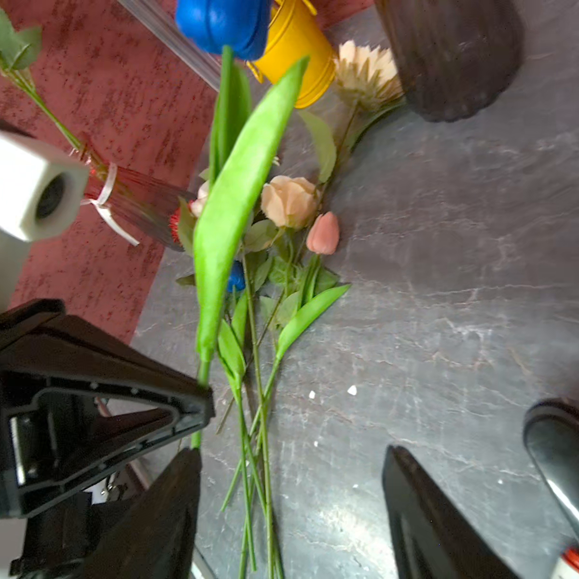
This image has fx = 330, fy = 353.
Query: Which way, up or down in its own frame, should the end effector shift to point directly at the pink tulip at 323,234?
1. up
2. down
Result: 2.
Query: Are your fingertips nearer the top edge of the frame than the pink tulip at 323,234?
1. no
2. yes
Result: 1.
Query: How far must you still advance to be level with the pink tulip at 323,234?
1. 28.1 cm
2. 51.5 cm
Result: 1.
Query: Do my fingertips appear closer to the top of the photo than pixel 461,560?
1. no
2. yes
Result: 2.
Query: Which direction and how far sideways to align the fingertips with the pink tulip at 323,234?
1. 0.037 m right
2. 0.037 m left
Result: 1.
